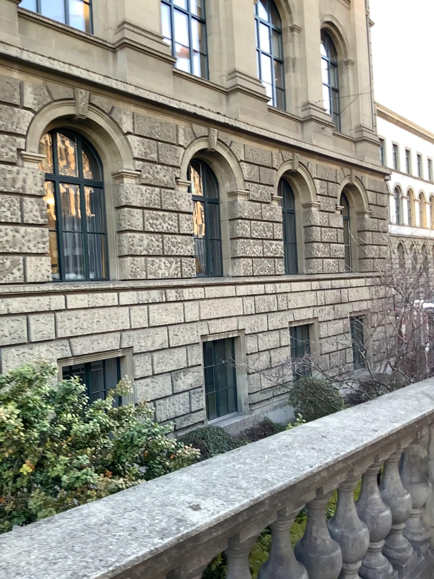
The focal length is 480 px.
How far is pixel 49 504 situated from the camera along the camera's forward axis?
195 centimetres

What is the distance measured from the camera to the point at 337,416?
2348mm

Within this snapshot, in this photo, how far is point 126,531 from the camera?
1.19m

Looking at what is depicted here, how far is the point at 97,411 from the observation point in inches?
94.1

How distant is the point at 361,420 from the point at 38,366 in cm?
152

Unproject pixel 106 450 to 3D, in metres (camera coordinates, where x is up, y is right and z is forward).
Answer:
(-0.79, -0.52, 2.27)

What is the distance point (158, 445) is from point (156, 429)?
79 millimetres

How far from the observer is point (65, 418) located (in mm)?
2186

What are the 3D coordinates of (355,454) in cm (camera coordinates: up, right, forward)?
(-72, 58, 200)

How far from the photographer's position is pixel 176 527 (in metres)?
1.23

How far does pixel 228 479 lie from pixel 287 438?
0.48 m

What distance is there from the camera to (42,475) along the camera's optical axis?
6.58 ft

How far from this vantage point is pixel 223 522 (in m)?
1.41

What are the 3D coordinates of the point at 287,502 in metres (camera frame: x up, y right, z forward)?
(-0.80, 0.26, 1.74)

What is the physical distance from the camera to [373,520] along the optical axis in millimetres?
2396
